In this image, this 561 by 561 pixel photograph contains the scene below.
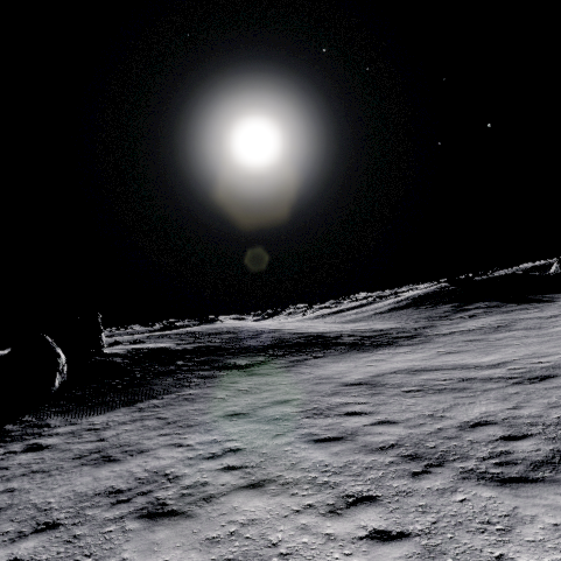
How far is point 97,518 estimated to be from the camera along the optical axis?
22.0ft

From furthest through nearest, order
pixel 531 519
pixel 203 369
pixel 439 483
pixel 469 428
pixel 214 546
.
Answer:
1. pixel 203 369
2. pixel 469 428
3. pixel 439 483
4. pixel 214 546
5. pixel 531 519

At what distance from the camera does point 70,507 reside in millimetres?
7307

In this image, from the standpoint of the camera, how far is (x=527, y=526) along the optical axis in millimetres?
4767

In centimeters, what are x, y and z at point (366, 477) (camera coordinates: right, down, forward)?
(155, 365, 683)

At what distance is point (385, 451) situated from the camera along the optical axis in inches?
309

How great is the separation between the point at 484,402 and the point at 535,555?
623 centimetres

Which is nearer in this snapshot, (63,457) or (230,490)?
(230,490)

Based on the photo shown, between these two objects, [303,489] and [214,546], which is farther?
[303,489]

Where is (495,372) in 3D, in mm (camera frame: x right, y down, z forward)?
(7074, 3156, 12827)

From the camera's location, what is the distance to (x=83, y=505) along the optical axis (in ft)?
24.1

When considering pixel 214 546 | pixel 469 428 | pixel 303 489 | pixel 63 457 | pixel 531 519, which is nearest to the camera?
pixel 531 519

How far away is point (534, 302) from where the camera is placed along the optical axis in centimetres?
2955

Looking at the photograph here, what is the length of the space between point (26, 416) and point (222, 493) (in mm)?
13231

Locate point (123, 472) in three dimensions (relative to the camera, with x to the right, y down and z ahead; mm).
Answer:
(-3890, 4781, 8765)

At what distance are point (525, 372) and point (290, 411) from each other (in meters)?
7.48

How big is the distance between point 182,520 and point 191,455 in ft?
10.4

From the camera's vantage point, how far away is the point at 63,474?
30.4ft

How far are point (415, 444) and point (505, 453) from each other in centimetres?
163

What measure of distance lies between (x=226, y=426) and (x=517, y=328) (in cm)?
1710

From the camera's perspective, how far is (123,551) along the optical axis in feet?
18.0

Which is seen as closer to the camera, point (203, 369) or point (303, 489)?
point (303, 489)

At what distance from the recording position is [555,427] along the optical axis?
7.71 meters
